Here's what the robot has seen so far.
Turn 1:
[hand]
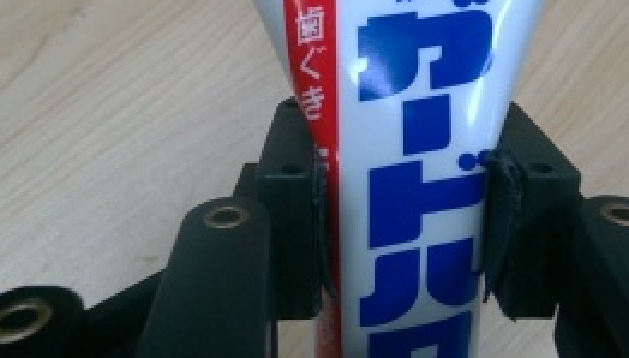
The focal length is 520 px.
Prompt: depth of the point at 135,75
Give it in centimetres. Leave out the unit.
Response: 21.8

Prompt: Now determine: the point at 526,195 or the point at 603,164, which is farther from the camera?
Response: point at 603,164

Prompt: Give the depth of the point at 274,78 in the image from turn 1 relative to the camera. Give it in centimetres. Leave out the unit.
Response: 21.5

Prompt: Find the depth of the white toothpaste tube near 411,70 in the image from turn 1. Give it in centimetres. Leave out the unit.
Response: 7.9

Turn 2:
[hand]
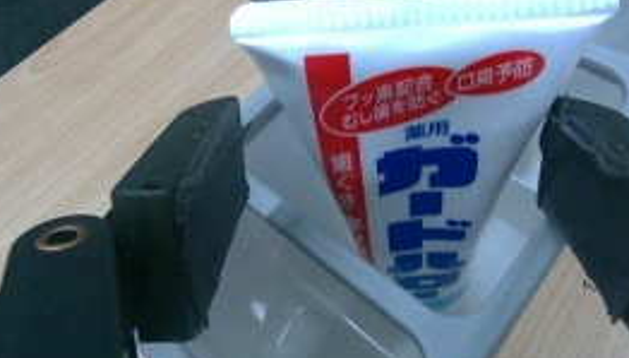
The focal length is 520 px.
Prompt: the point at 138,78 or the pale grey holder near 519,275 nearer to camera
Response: pale grey holder near 519,275

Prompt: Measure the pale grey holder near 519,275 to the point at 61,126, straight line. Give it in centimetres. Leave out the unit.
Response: 26.7

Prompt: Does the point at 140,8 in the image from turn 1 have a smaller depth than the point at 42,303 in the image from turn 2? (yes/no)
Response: No

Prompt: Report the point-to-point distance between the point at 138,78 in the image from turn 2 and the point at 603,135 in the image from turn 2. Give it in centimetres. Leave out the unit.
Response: 26.8

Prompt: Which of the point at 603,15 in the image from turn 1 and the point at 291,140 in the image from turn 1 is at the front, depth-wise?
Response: point at 291,140 in the image from turn 1

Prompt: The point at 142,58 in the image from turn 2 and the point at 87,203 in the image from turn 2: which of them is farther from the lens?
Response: point at 142,58 in the image from turn 2

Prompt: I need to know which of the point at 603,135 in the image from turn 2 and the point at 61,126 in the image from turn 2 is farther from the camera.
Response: point at 61,126 in the image from turn 2

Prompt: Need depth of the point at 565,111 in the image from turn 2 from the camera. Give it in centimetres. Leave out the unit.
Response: 9.2

